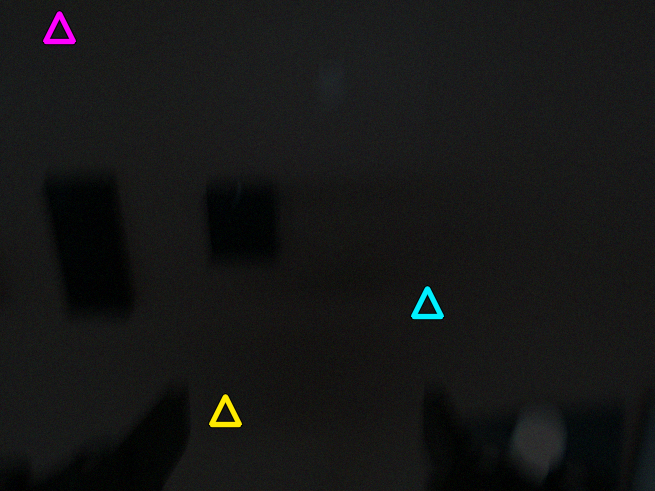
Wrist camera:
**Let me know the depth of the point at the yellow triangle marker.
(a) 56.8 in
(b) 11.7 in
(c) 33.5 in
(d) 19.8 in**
d

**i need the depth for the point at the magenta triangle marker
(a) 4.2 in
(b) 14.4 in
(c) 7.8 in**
b

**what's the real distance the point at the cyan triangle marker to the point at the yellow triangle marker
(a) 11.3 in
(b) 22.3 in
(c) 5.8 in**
a

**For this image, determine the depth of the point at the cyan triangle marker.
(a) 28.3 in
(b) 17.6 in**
b

